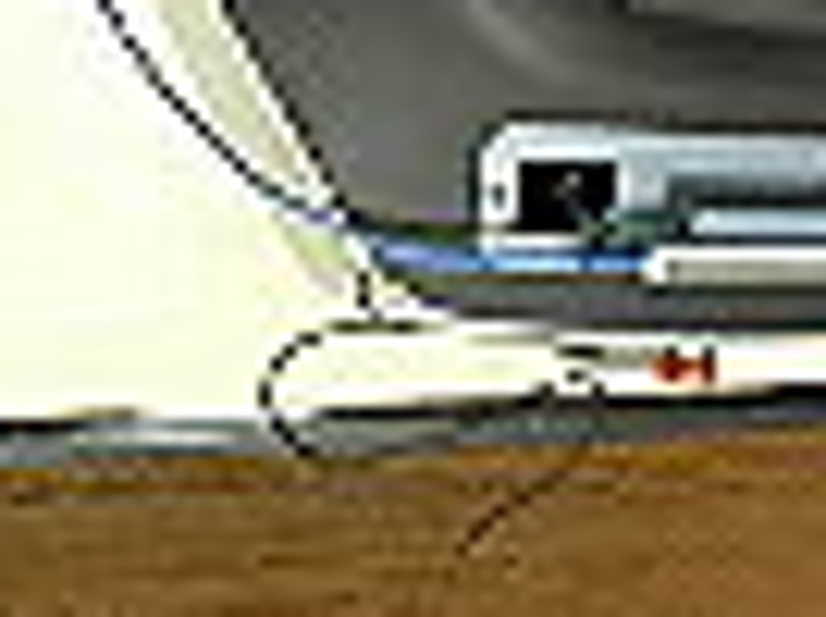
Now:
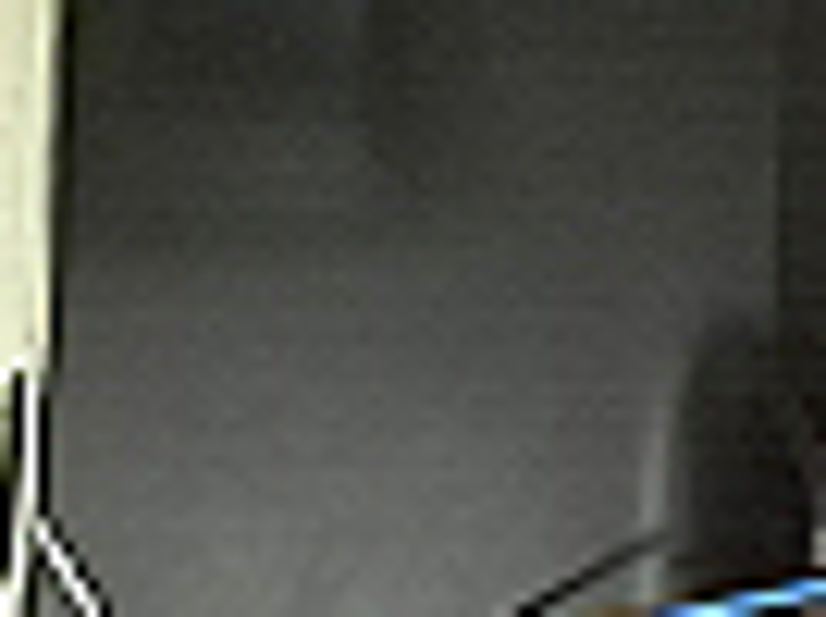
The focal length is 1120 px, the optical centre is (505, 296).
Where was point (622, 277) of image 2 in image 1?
out of view
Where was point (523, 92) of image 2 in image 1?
out of view
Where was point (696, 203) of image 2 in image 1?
out of view
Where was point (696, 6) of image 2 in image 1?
out of view
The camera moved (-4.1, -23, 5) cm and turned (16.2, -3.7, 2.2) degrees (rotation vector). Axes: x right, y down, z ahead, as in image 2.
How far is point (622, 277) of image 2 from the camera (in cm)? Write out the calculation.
Same point in image 1: out of view, so can't triangulate
Depth ~ 35.1 cm
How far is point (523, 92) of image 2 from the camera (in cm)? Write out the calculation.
Same point in image 1: out of view, so can't triangulate
Depth ~ 34.7 cm
